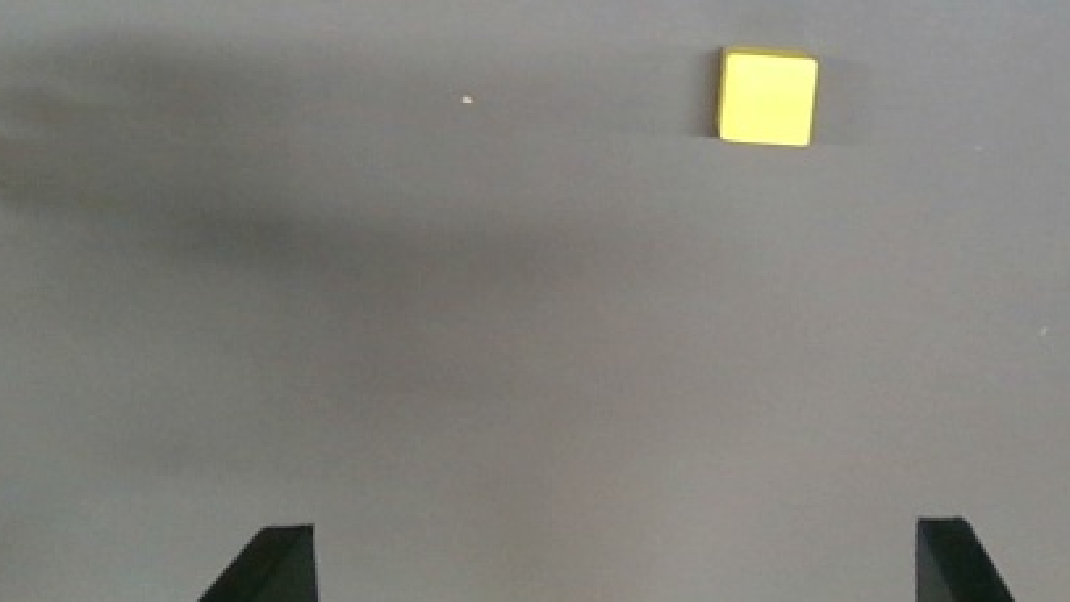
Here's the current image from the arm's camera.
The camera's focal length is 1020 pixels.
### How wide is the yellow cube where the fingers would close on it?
Around 2.0 in across.

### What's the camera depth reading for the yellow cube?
Roughly 22.2 in from the viewpoint.

